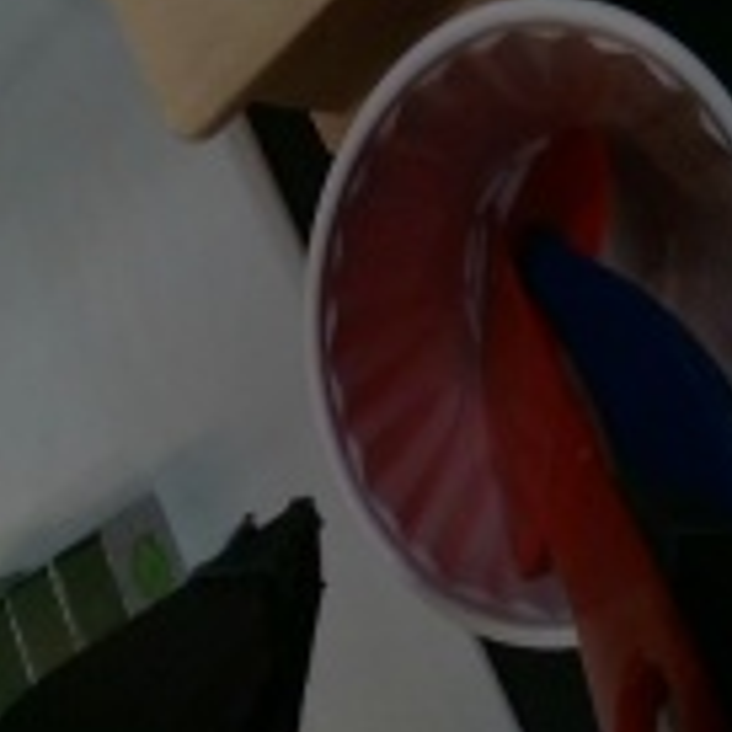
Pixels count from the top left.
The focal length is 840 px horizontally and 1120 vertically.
Query: Report the depth value at the red cup @ 408,328.
Result: Roughly 23 centimeters
Query: Quick one: depth of the spot at pixel 93,419?
Result: Roughly 33 centimeters
Query: What distance separates the red cup @ 408,328 from the spot at pixel 227,595?
Result: Roughly 13 centimeters
Query: the spot at pixel 45,520 or the spot at pixel 227,595 nearer to camera
Result: The spot at pixel 227,595
